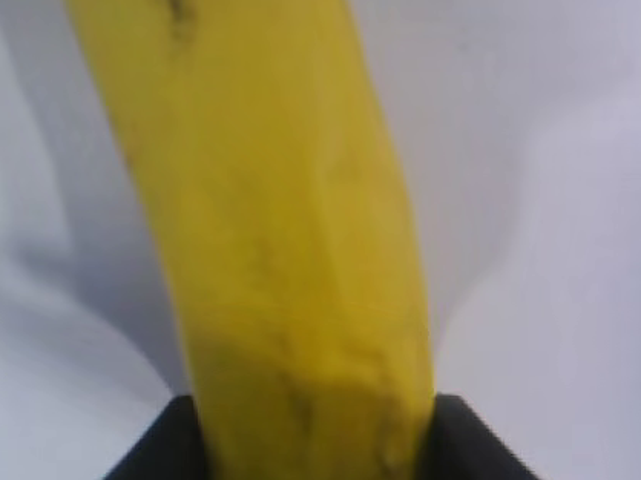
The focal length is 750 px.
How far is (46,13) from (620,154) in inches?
3.49

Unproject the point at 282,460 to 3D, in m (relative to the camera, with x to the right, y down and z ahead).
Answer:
(-0.004, 0.026, 0.088)

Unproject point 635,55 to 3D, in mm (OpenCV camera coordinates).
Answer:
(47, -28, 116)

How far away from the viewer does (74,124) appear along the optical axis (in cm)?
11.2

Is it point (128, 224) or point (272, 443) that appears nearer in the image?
point (272, 443)

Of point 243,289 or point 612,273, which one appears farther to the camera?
point 612,273

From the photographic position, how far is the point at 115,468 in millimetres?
93

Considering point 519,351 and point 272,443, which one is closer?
point 272,443

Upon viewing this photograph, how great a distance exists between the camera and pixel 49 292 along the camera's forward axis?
0.12 m

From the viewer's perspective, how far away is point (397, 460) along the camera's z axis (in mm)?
92

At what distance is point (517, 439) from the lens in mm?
134

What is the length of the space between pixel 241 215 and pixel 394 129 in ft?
0.15

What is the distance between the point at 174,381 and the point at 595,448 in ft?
0.25

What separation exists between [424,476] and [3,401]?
0.07m

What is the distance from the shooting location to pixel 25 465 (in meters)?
0.13

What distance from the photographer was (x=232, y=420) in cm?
8.8

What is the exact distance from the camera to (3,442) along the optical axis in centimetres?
12.6

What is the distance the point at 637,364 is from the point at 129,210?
0.292 feet

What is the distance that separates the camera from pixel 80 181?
0.12 meters

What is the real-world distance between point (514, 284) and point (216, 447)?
0.194 feet

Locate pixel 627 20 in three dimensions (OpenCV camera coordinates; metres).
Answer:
(0.045, -0.032, 0.114)
